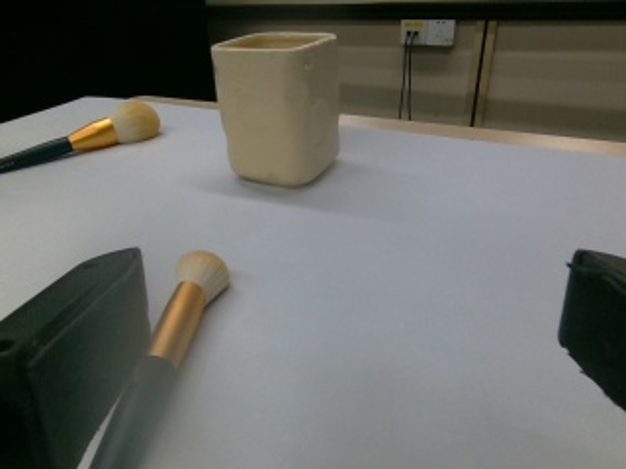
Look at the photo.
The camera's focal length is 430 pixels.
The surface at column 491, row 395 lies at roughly 177 millimetres from the camera.
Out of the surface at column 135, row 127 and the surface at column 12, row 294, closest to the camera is the surface at column 12, row 294.
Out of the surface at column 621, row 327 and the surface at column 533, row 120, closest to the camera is the surface at column 621, row 327.
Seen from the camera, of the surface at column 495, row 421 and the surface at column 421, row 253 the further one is the surface at column 421, row 253.
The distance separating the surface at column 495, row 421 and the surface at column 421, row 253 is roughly 116 millimetres.
